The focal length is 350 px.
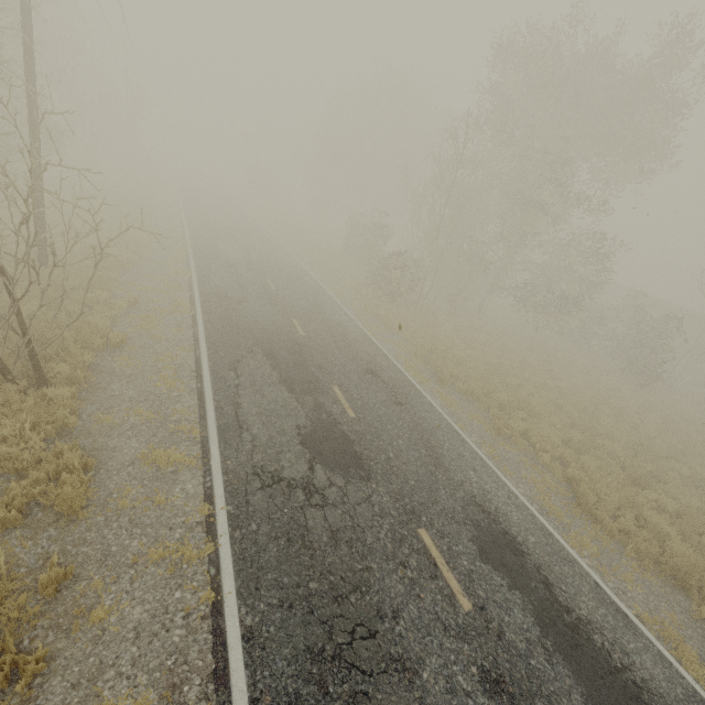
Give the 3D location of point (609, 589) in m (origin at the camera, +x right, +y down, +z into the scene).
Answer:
(5.30, 4.89, 7.26)

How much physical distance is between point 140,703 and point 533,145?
25.6 metres

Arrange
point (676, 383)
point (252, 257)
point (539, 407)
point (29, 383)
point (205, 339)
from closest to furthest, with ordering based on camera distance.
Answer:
1. point (29, 383)
2. point (205, 339)
3. point (539, 407)
4. point (252, 257)
5. point (676, 383)

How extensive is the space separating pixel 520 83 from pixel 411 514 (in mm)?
24747

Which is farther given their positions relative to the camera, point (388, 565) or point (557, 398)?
point (557, 398)

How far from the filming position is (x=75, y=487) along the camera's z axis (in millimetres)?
5598

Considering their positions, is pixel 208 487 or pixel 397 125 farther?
pixel 397 125

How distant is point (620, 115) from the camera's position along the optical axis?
1995cm

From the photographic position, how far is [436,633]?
209 inches

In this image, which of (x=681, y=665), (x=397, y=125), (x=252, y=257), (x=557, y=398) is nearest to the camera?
(x=681, y=665)

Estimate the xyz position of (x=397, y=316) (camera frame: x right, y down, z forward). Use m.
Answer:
(2.52, -2.02, 19.94)

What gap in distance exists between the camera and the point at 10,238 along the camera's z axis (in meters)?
13.6

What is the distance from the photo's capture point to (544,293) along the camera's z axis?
2452 centimetres

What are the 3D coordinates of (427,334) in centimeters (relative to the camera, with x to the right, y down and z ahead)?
(408, -98, 1905)

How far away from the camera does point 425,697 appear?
4.57 m

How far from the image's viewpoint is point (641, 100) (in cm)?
1923

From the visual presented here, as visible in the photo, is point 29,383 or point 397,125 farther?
point 397,125

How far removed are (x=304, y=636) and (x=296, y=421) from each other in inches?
182

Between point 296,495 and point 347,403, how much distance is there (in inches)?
147

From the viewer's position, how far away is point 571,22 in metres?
18.2

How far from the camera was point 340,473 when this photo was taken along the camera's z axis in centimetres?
768

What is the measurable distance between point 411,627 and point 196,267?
55.3 feet
